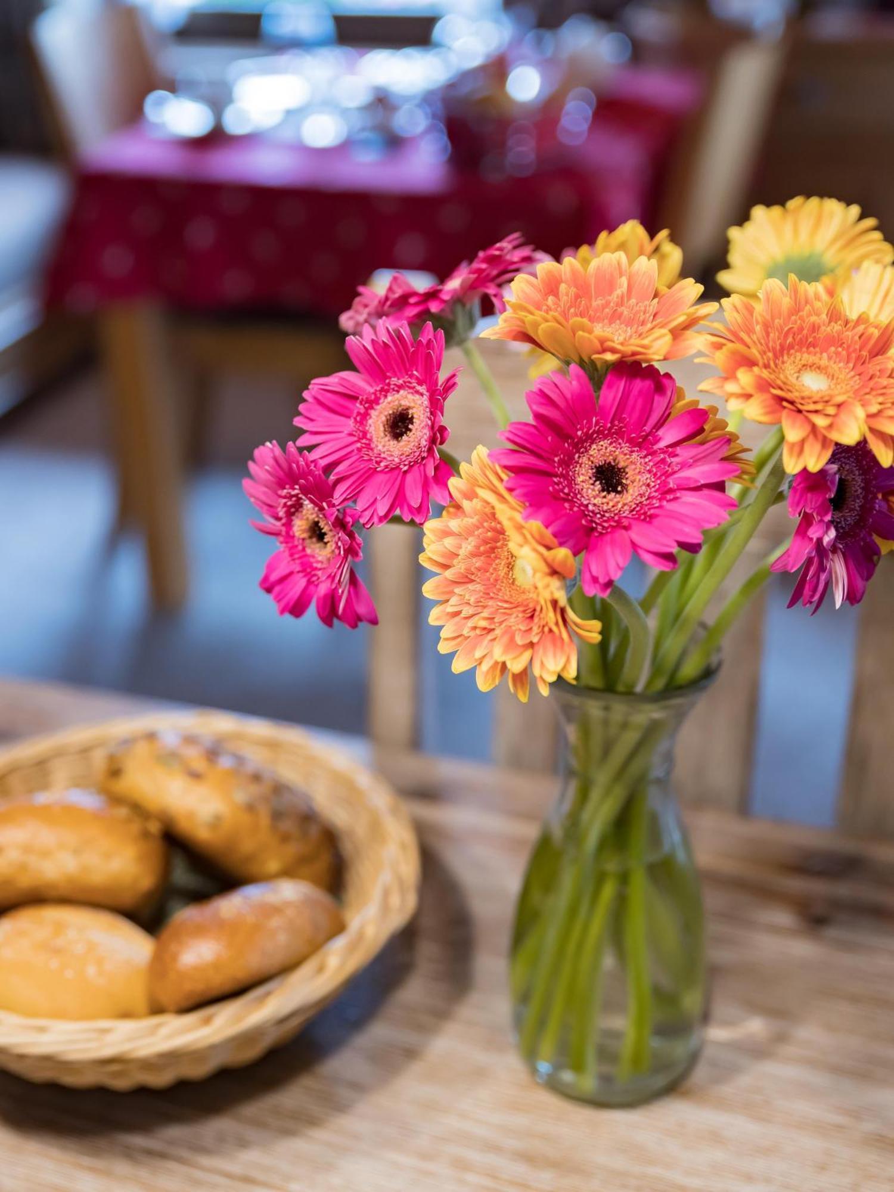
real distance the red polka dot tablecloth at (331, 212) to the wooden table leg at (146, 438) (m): 0.62
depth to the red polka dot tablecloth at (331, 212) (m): 2.95
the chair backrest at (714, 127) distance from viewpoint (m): 3.16
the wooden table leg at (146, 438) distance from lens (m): 3.38
